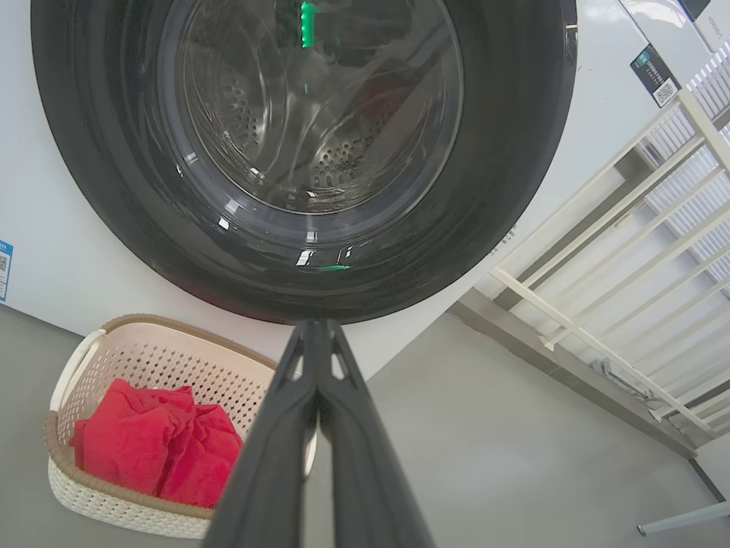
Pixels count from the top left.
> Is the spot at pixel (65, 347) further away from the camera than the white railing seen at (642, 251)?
no
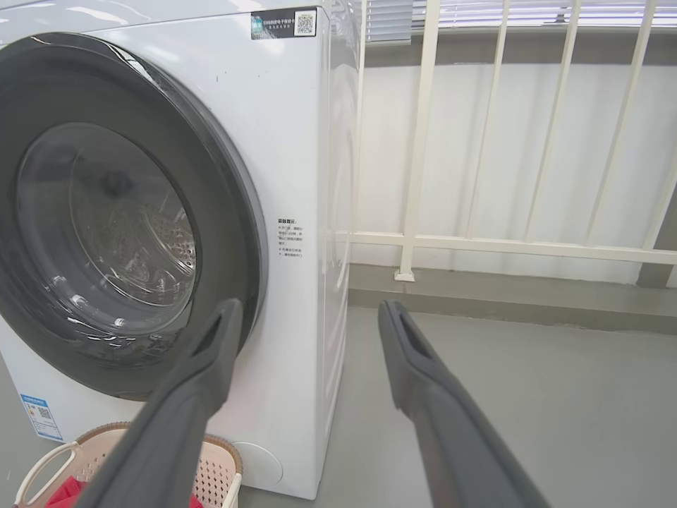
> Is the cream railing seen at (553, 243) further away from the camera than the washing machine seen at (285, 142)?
yes
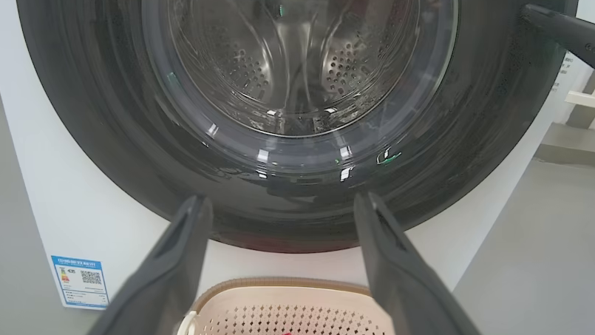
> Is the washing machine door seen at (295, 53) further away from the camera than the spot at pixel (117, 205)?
no
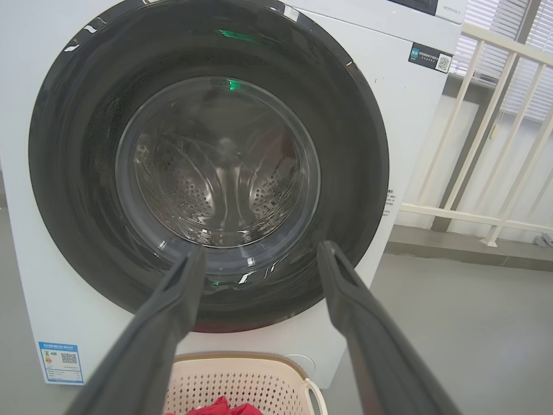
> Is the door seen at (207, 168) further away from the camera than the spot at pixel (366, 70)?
yes
